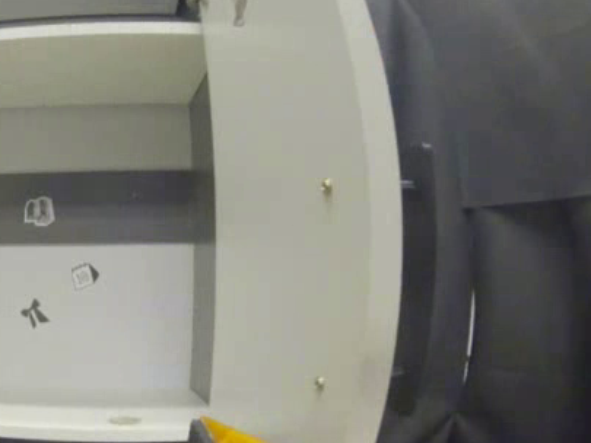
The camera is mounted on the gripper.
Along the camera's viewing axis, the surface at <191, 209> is 27.2 in out.
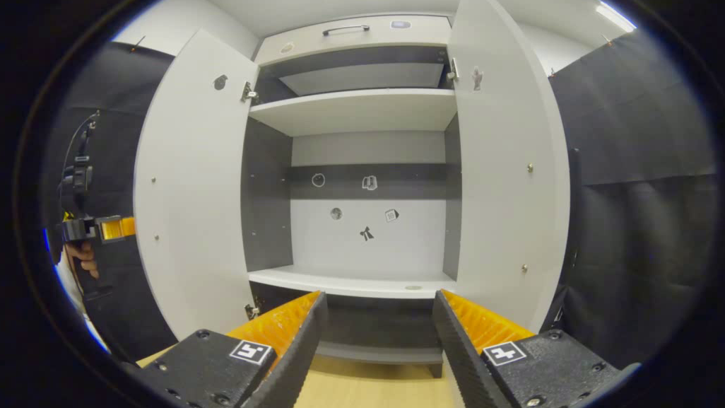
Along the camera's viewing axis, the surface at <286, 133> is 26.0 in out.
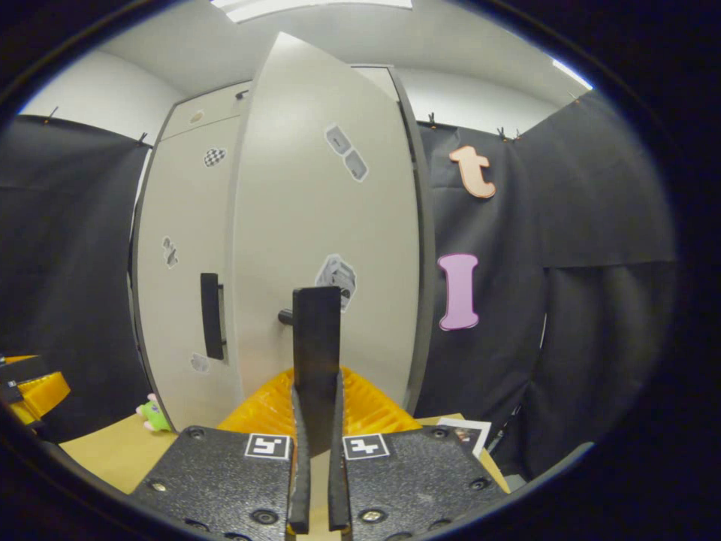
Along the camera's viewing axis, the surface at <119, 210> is 23.6 in out.
